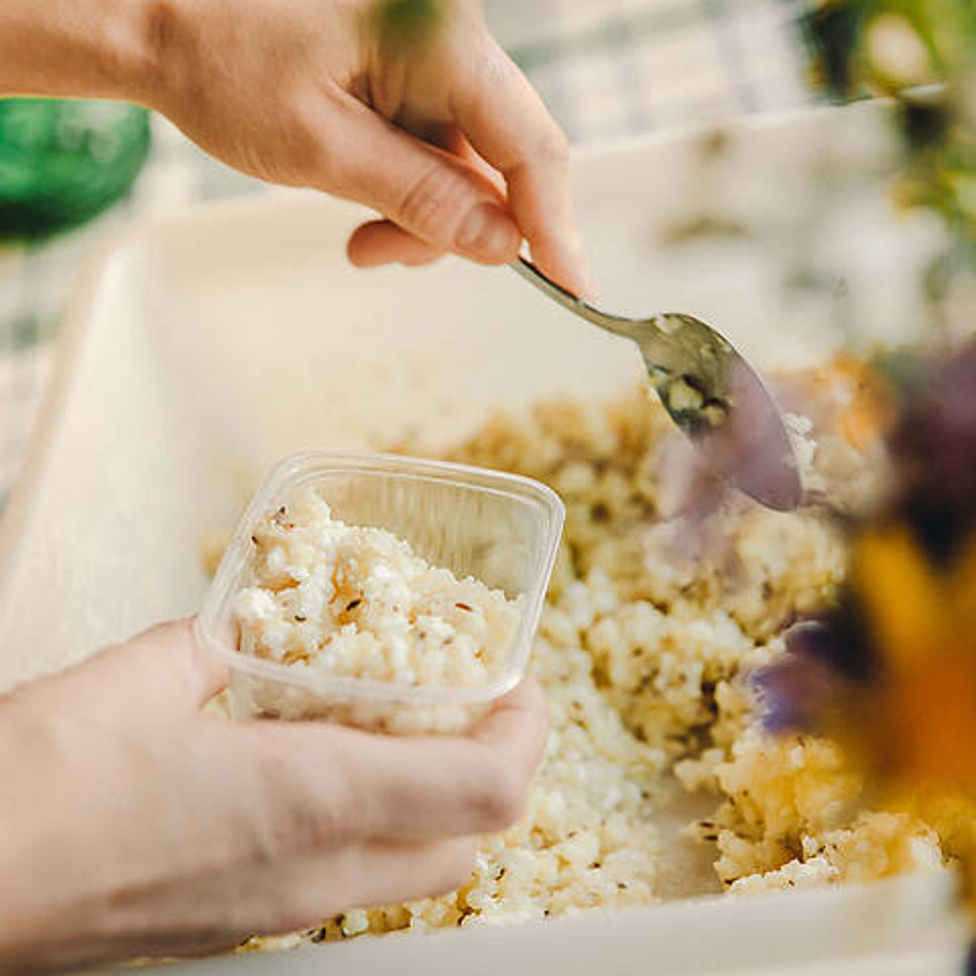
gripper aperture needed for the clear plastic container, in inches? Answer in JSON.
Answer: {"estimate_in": 2.9}
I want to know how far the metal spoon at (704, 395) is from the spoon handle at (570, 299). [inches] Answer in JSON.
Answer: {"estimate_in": 1.8}
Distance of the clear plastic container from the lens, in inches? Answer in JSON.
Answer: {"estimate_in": 16.3}
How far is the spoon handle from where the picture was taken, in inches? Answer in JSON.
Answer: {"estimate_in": 17.2}
